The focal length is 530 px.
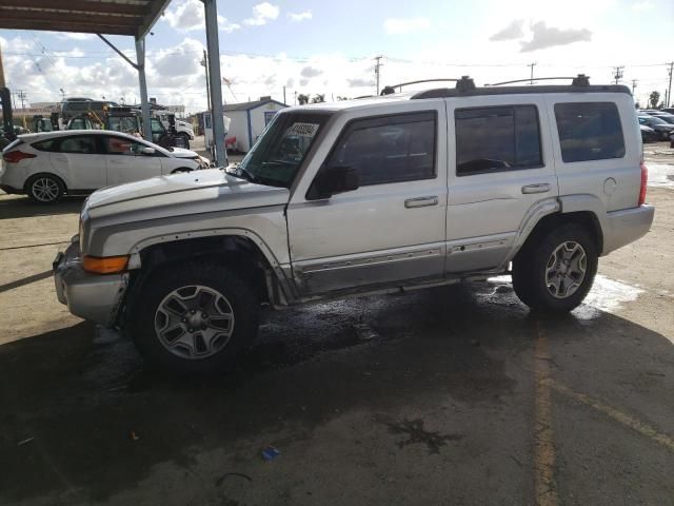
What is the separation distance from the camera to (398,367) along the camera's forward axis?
403cm

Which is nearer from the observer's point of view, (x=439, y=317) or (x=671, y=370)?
(x=671, y=370)

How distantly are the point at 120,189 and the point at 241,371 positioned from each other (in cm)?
186

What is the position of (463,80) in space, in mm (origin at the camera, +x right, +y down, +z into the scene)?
(1042, -1414, 4391)

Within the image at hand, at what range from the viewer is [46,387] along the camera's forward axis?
3.77m

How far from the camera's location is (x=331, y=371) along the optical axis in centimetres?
399

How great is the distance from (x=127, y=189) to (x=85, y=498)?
8.21 ft

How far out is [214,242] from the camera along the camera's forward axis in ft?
12.7

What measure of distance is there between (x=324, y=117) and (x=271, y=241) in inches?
42.4

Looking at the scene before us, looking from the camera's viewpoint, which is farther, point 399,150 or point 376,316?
point 376,316

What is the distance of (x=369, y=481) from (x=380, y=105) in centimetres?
267

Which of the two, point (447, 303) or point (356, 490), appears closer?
point (356, 490)

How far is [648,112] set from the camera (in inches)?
1667

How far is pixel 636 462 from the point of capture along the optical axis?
2875 mm

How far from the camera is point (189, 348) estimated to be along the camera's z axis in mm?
3887

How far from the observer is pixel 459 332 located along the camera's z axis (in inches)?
184

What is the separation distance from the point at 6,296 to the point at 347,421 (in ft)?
14.1

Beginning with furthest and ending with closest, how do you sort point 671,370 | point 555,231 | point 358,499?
point 555,231, point 671,370, point 358,499

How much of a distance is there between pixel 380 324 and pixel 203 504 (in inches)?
103

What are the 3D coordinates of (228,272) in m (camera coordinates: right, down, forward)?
(-0.79, 0.14, 3.86)

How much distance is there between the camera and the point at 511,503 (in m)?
2.58

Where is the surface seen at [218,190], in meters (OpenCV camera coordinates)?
(-0.88, -0.47, 3.99)

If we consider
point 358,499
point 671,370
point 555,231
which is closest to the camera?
point 358,499
